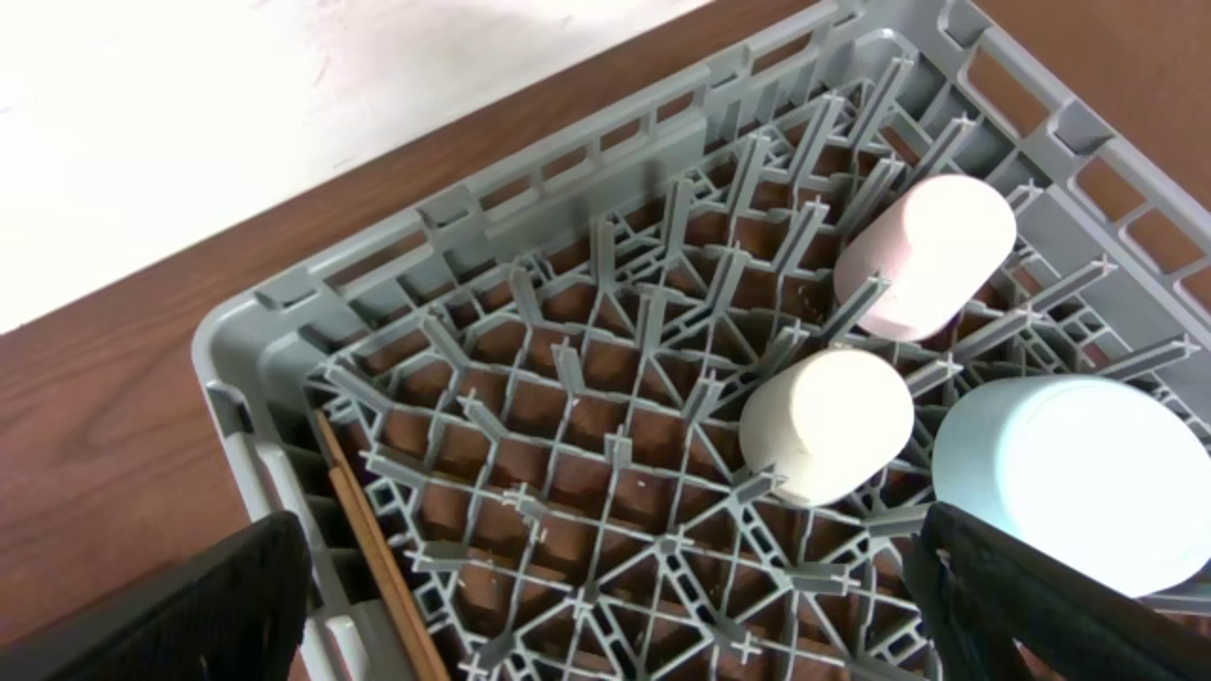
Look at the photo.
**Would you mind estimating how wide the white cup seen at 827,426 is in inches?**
3.1

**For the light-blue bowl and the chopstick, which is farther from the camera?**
chopstick

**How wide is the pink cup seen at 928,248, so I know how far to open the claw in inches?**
2.6

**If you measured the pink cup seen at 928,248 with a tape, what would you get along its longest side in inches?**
4.0

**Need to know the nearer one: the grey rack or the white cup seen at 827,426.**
white cup

